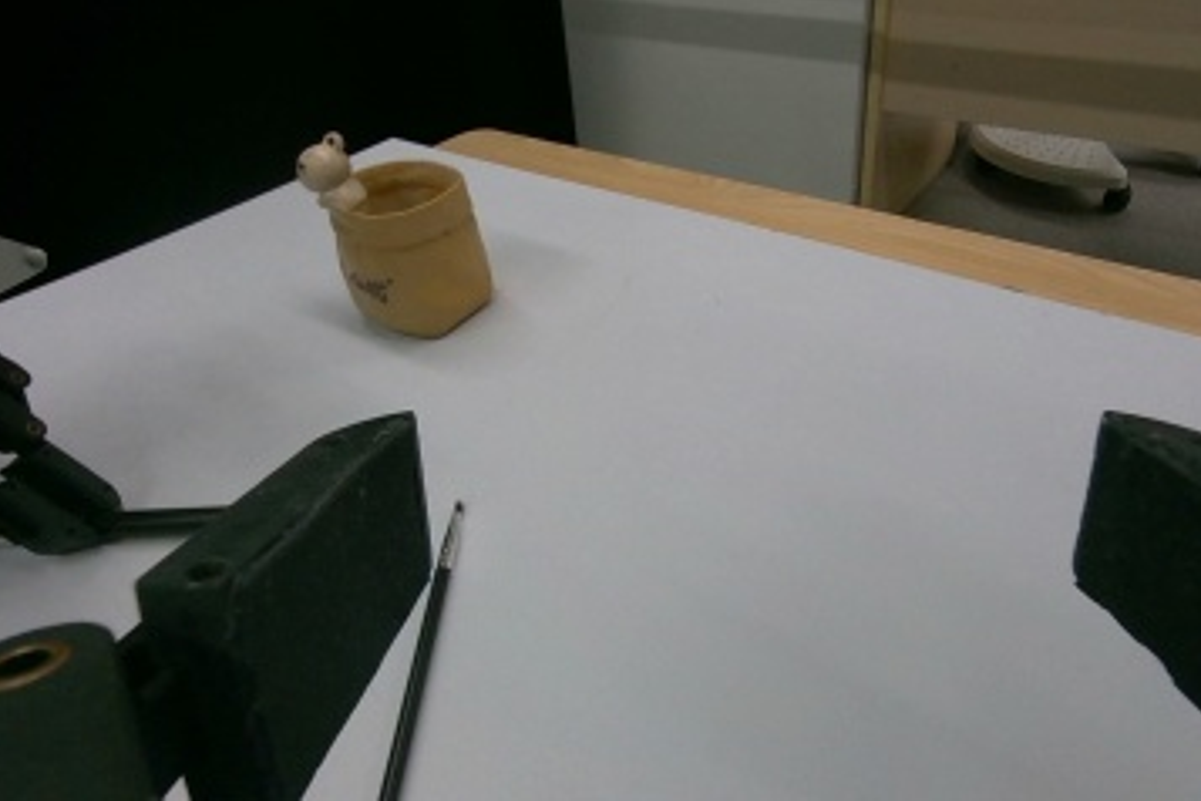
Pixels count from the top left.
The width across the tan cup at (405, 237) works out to 7.6 cm.
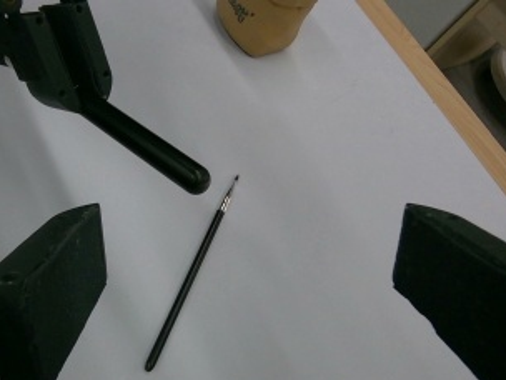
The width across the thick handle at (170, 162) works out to 1.1 cm.
